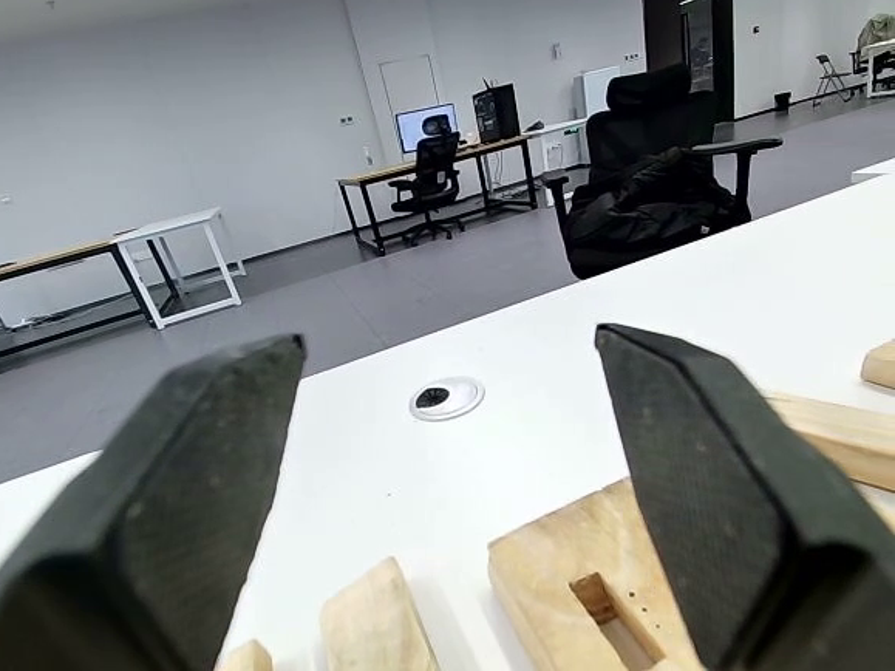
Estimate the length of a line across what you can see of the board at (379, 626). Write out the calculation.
Real size ≈ 4.1 cm
Opposite edges: (325, 647), (416, 613)
Size in pixels = √((416 − 325)² + (647 − 613)²) = 97 px
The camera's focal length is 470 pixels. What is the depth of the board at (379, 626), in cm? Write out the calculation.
Distance = focal length × real size ÷ size in pixels = 470 × 4.1 ÷ 97 = 19.9 cm
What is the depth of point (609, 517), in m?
0.212
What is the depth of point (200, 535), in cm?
6.1
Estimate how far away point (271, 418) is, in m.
0.083
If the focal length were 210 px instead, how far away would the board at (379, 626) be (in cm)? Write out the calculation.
Distance = focal length × real size ÷ size in pixels = 210 × 4.1 ÷ 97 = 8.9 cm
